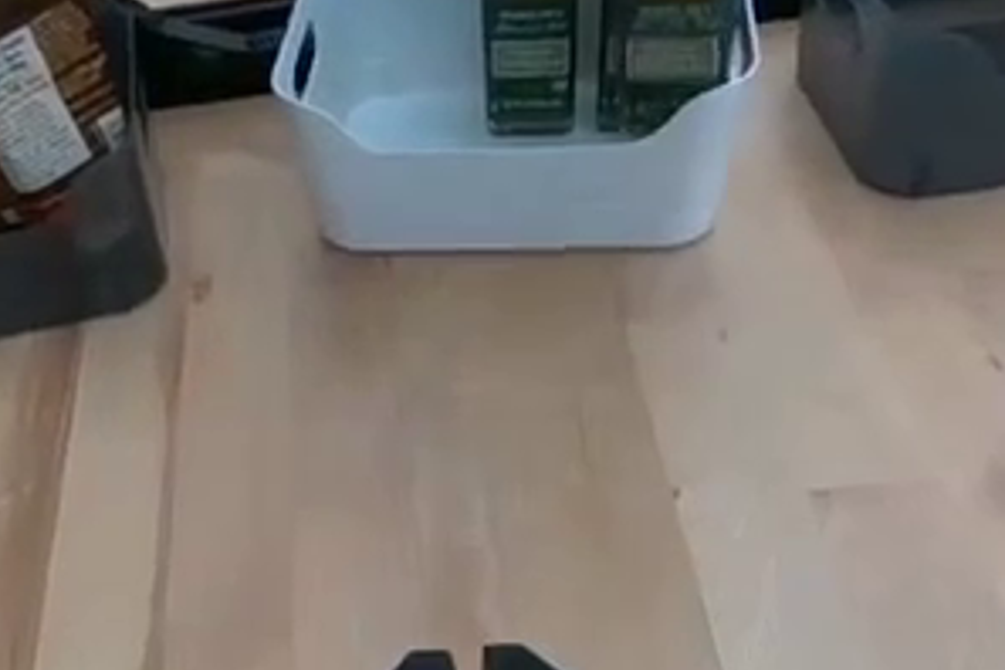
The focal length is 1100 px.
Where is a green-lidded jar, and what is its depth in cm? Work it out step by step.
Pixel: (532, 1)
Edge pixels: (485, 11), (576, 11)
Apparent span = 576 − 485 = 91 px
Real span ≈ 4.0 cm
Depth = focal length × real span ÷ apparent span = 1100 × 4.0 ÷ 91 = 48.4 cm
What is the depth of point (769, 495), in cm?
39.4
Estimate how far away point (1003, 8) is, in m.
0.548
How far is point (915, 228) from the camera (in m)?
0.467
